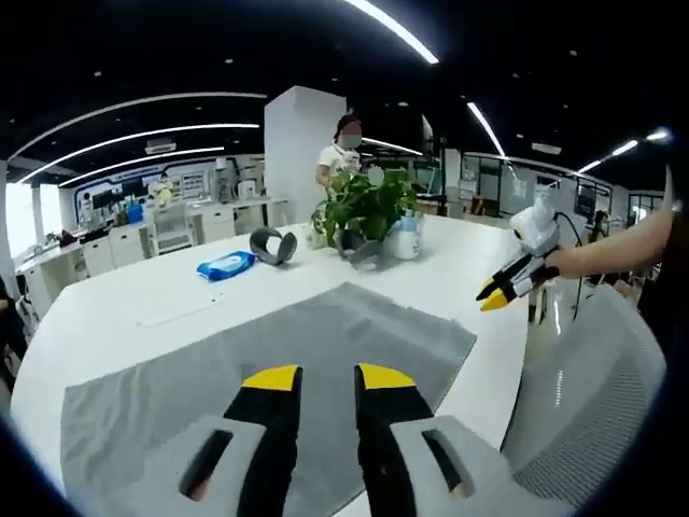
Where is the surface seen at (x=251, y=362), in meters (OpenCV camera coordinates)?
(-0.127, 0.151, 0.301)

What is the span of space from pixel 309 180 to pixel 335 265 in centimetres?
295.0

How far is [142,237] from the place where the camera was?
1855 mm

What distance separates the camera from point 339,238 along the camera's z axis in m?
0.738

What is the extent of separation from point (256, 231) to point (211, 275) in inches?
9.01

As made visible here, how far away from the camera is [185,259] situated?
753 millimetres

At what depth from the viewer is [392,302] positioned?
478mm

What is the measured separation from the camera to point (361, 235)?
2.353 ft

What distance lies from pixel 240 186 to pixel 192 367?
3.745m

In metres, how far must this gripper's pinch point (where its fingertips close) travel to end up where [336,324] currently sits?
0.286

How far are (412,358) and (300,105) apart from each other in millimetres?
3742

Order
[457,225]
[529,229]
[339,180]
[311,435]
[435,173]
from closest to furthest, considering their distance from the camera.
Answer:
[311,435]
[529,229]
[339,180]
[457,225]
[435,173]

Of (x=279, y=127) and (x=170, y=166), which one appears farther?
(x=170, y=166)

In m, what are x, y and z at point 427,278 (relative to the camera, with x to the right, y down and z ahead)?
(0.249, 0.045, 0.583)

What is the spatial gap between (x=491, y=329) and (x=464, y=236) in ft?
2.687

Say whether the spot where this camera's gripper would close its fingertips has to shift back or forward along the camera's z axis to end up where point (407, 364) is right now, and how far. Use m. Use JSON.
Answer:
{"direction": "forward", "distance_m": 0.176}

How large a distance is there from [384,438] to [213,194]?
12.448 feet

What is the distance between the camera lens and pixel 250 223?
407.7 centimetres

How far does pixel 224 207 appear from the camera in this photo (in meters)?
2.618

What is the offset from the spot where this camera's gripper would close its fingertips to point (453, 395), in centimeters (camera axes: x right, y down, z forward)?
(15.8, 12.6, 10.9)

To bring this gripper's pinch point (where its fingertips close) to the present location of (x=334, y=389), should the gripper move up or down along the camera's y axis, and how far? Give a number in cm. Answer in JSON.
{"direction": "down", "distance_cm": 11.4}

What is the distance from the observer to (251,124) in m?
4.421

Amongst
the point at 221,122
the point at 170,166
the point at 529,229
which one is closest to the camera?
the point at 529,229

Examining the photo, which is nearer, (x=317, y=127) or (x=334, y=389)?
(x=334, y=389)

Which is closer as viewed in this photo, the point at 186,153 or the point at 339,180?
the point at 339,180

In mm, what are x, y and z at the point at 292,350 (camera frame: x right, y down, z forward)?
(-69, 139, 334)

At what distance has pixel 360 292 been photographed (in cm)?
52.3
